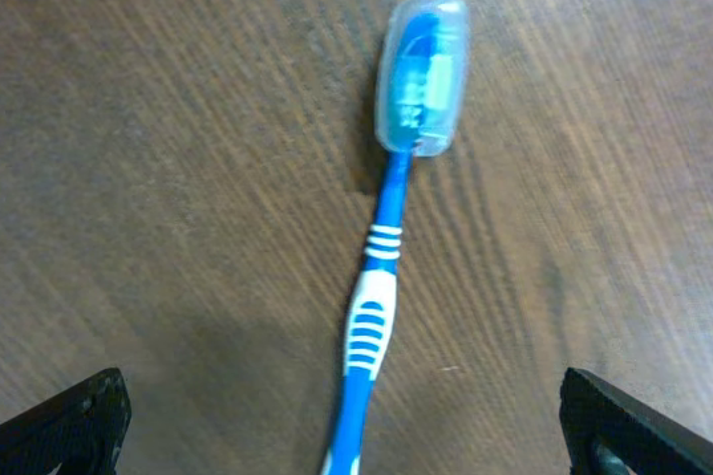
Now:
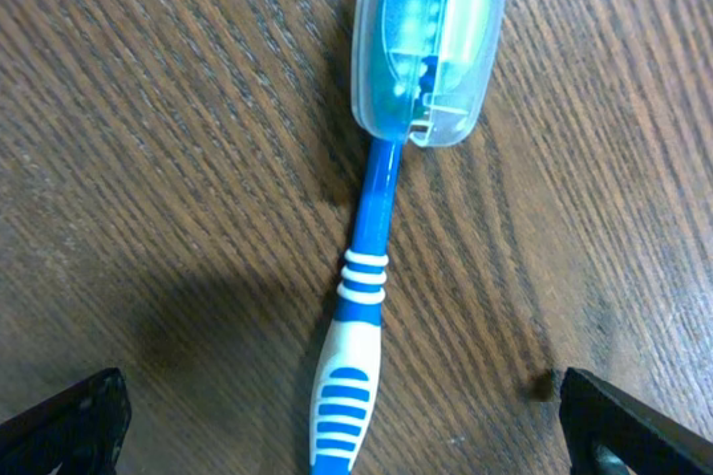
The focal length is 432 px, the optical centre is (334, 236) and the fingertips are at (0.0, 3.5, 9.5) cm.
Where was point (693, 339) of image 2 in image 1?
[624, 296]
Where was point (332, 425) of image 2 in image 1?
[360, 343]
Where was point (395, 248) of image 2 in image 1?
[406, 224]
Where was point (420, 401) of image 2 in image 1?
[423, 337]
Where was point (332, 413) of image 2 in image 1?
[360, 334]
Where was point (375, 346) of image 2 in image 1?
[392, 288]
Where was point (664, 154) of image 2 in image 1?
[590, 163]
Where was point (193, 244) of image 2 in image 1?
[271, 221]
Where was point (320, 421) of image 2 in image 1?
[352, 341]
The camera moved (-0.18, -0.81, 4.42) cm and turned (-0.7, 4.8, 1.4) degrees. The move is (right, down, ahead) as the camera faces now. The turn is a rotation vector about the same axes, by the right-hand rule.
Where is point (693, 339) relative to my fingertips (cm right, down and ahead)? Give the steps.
Same point in image 1: (624, 296)
Lens distortion: small
With the camera's turn undone = (624, 296) rotated by (0.7, -4.8, -1.4) degrees = (575, 281)
Parallax in x = 575 - 693 = -118 px
Pixels from centre = 575 - 334 = 241 px
Depth = (focal length * move right - pixels from centre * move ahead) / parallax = (432 * (-0.18) - 241 * 4.42) / (-118) = (-77.76 - 1065.22) / (-118) = -1142.98 / (-118) = 9.7 cm
Right of the camera = (x - centre x) * depth / focal length = (693 - 334) * 9.7 / 432 = 8.1 cm
Down from the camera = (y - centre y) * depth / focal length = (339 - 236) * 9.7 / 432 = 2.3 cm
Offset = (right, down, depth) - fingertips = (8.1, 2.3, 9.7) - (0.0, 3.5, 9.5) = (8.1, -1.2, 0.2) cm
Between the fingers? no
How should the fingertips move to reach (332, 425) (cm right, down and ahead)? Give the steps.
Same point in image 1: (360, 343)
Lens distortion: small
With the camera's turn undone = (360, 343) rotated by (0.7, -4.8, -1.4) degrees = (326, 337)
Parallax in y = 337 - 425 = -88 px
Pixels from centre = 337 - 236 = 101 px
Depth = (focal length * move down - pixels from centre * move ahead) / parallax = (432 * (-0.81) - 101 * 4.42) / (-88) = (-349.92 - 446.42) / (-88) = -796.34 / (-88) = 9.0 cm
Right of the camera = (x - centre x) * depth / focal length = (332 - 334) * 9.0 / 432 = 0.0 cm
Down from the camera = (y - centre y) * depth / focal length = (425 - 236) * 9.0 / 432 = 3.9 cm
Offset = (right, down, depth) - fingertips = (0.0, 3.9, 9.0) - (0.0, 3.5, 9.5) = (0.0, 0.4, -0.5) cm
Between the fingers? yes
